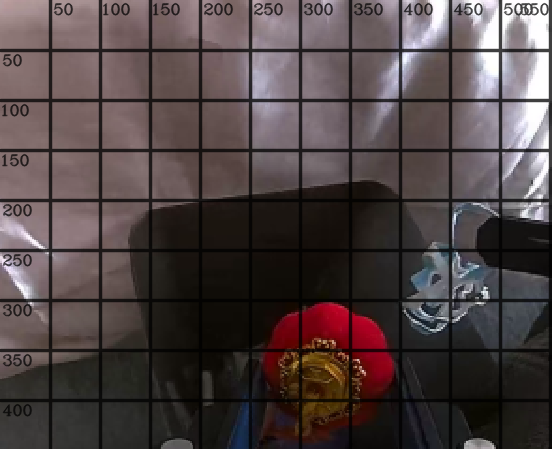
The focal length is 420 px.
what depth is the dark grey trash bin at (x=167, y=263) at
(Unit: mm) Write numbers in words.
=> Two hundred eighty-four millimetres
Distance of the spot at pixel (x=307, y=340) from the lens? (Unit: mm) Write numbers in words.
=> One hundred five millimetres
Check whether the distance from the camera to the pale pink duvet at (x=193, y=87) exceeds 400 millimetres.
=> No
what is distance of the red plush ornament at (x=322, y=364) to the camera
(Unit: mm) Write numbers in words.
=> Ninety-eight millimetres
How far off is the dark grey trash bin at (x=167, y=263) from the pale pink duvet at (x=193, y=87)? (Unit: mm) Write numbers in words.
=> One hundred thirty-nine millimetres
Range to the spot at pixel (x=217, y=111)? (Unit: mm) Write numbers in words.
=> Two hundred one millimetres
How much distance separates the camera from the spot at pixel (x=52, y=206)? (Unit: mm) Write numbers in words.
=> Two hundred twelve millimetres
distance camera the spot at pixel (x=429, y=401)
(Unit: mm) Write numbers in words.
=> Eighty-seven millimetres
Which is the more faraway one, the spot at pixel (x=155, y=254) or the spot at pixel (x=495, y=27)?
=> The spot at pixel (x=155, y=254)
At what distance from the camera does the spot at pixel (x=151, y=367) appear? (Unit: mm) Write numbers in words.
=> One hundred ninety-four millimetres
